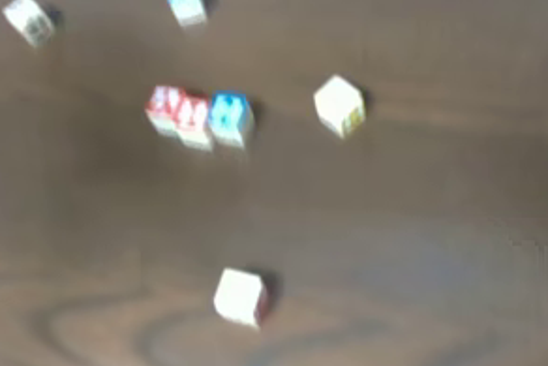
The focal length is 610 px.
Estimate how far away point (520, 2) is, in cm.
57.2
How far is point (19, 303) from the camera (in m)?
0.524
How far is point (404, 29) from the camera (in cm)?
58.0
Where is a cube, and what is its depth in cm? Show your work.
Location: (340, 98)
Edge pixels: (321, 87), (359, 124)
Apparent span = sqrt((359 - 321)^2 + (124 - 87)^2) = 53 px
True span ≈ 4.6 cm
Distance = focal length * true span / apparent span = 610 * 4.6 / 53 = 52.9 cm
